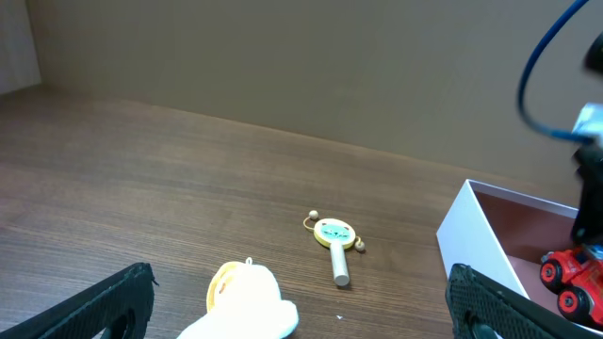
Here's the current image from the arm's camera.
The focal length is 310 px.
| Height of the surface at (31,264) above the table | 0.0 centimeters |
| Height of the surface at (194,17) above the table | 17.6 centimeters |
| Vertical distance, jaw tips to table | 16.9 centimeters |
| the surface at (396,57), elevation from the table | 18.0 centimeters |
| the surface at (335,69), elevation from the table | 13.9 centimeters |
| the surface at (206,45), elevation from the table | 13.3 centimeters |
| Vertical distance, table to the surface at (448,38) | 22.8 centimeters |
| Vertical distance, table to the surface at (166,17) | 16.6 centimeters |
